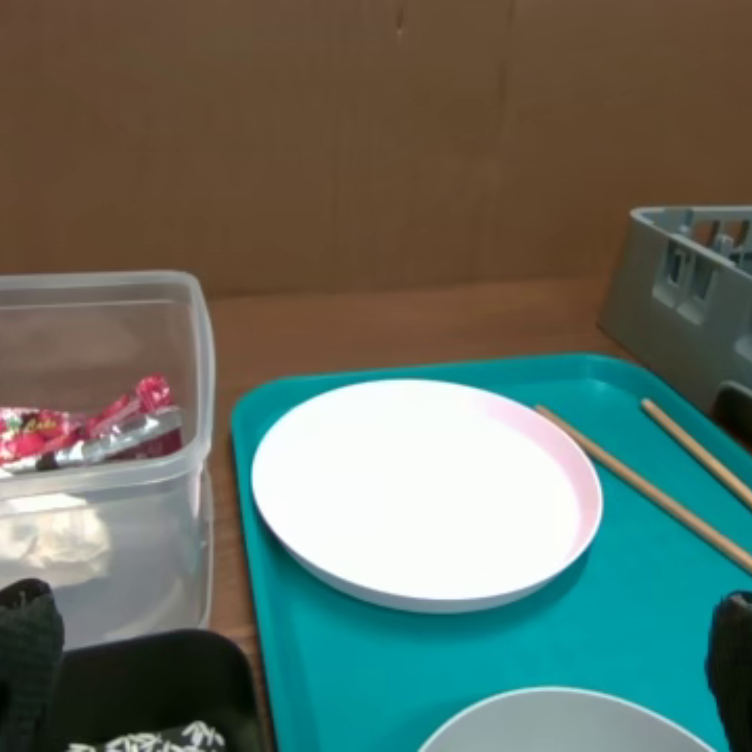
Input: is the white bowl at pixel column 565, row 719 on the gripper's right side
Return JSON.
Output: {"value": true}
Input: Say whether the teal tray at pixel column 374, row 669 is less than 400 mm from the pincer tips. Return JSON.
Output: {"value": true}
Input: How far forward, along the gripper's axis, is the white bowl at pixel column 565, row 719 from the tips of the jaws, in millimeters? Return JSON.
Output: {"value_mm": 80}
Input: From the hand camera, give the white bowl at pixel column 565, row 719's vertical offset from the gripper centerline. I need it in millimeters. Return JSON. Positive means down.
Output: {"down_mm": 128}
